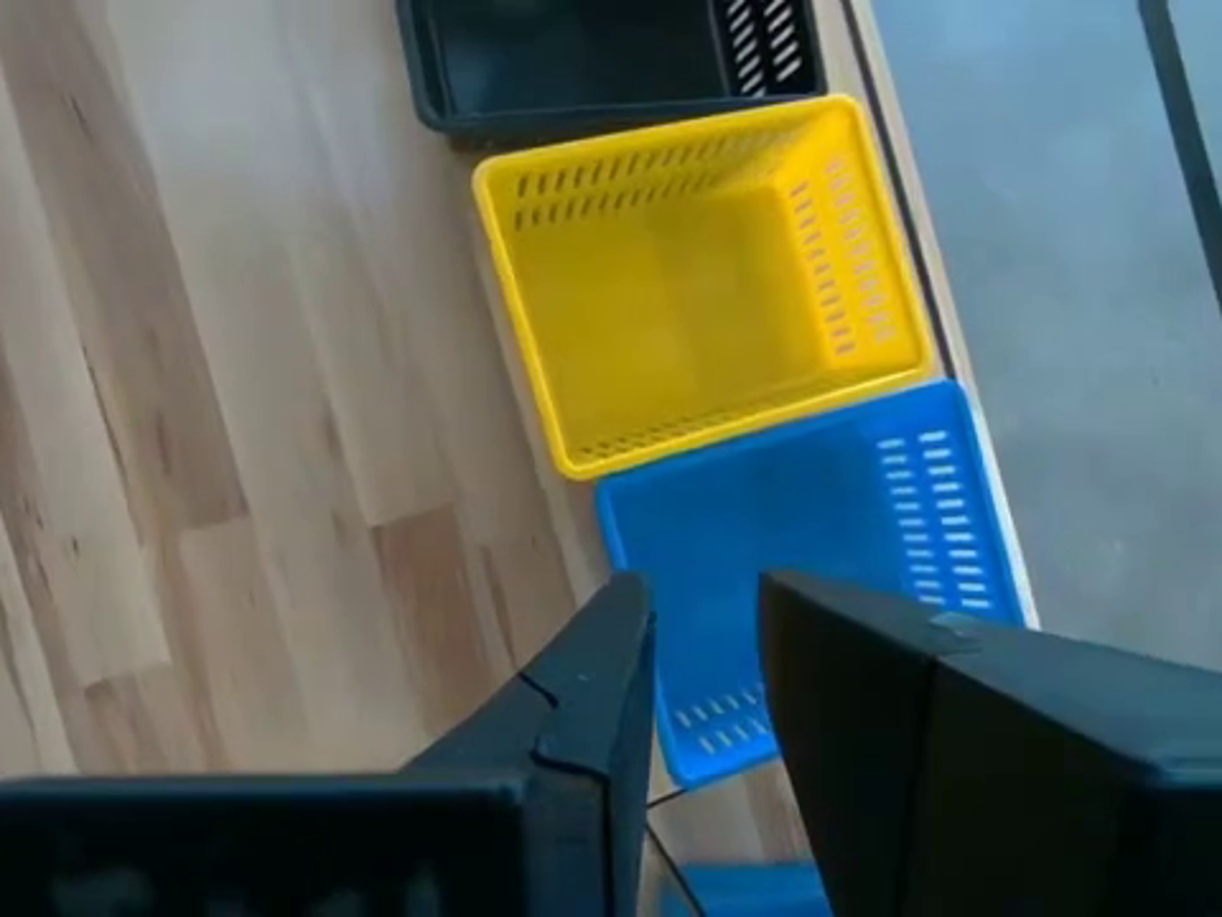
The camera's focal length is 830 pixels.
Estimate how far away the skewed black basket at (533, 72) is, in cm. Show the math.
True span ≈ 17.7 cm
Edges: (411, 72), (821, 72)
Span in pixels = 821 - 411 = 410 px
Depth = focal length × true span / span in pixels = 830 × 17.7 / 410 = 35.8 cm
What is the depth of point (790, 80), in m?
0.350
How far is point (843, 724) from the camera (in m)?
0.077
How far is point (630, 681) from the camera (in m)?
0.073
